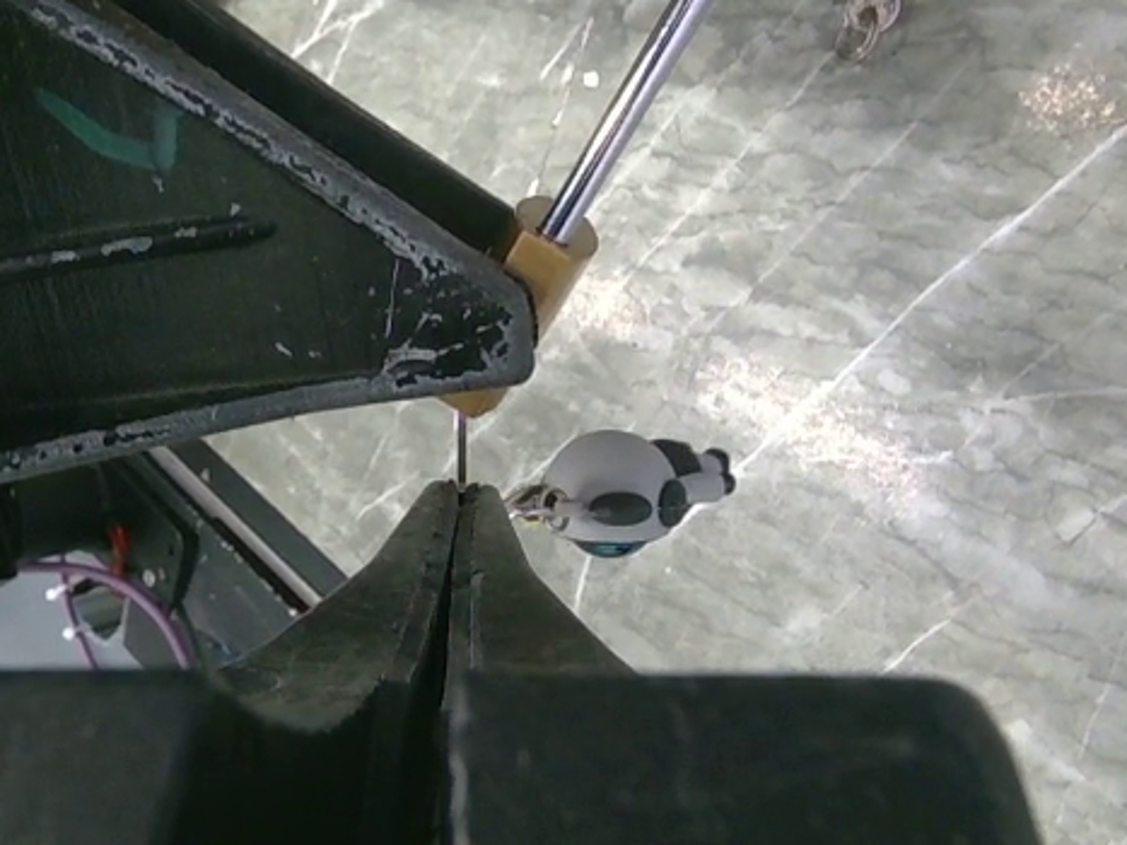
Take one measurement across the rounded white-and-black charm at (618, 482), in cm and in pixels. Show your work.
Physical size ≈ 2.6 cm
Opposite edges: (586, 432), (656, 542)
Size in the image = √((656 - 586)² + (542 - 432)²) = 130 px
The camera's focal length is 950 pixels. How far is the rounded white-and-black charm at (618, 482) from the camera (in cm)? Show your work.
Depth = focal length · physical size / size in the image = 950 · 2.6 / 130 = 19.0 cm
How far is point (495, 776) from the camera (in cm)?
3.2
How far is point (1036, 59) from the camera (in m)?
0.253
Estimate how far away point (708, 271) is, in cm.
32.3
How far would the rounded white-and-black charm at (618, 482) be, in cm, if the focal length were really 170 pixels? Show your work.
Depth = focal length · physical size / size in the image = 170 · 2.6 / 130 = 3.4 cm
